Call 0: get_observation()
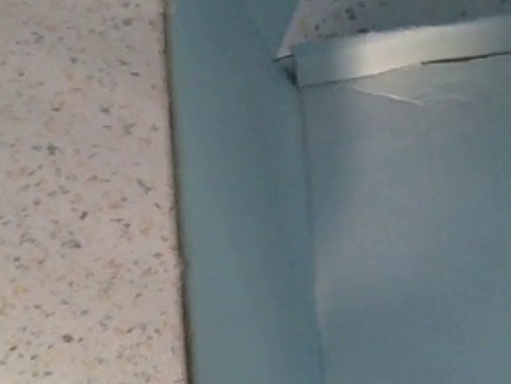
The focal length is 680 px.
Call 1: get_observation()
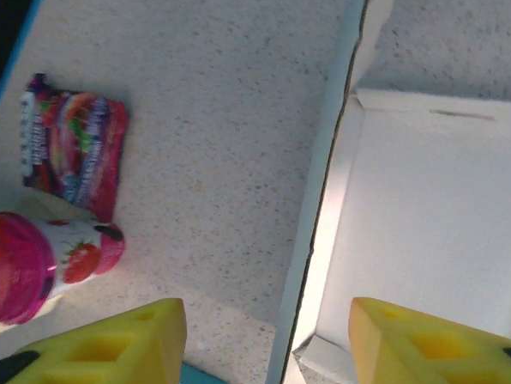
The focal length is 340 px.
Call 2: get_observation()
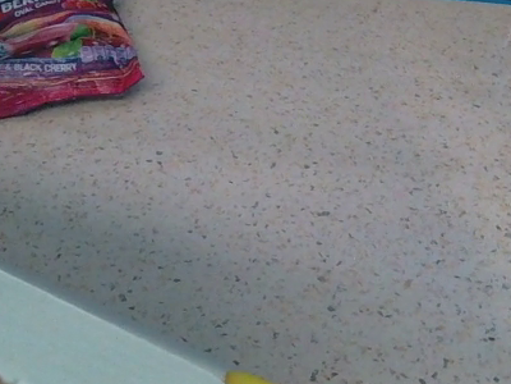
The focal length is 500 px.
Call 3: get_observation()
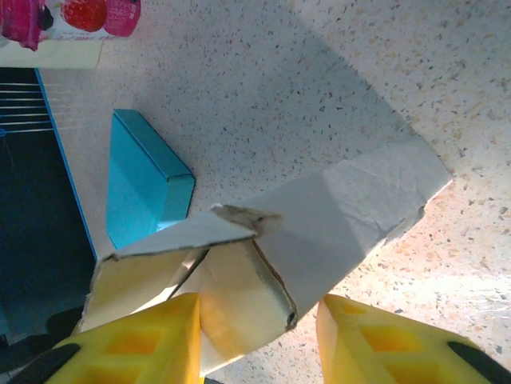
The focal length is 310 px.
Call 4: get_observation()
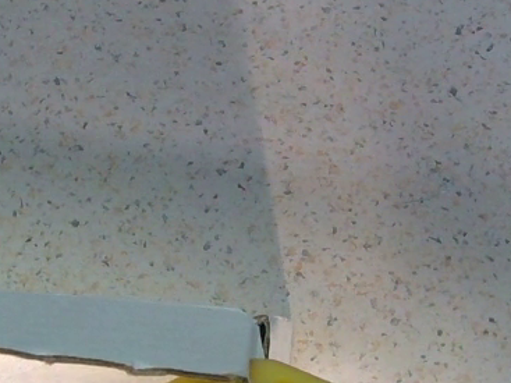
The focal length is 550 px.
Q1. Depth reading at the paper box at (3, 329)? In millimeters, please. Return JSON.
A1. {"answer_mm": 90}

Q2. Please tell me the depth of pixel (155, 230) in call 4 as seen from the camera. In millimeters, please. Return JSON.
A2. {"answer_mm": 243}

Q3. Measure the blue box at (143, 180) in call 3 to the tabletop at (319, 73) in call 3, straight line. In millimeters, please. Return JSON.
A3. {"answer_mm": 220}

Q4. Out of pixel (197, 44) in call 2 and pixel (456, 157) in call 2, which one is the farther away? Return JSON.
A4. {"answer": "pixel (197, 44) in call 2"}

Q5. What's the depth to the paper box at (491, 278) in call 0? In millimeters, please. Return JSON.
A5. {"answer_mm": 249}

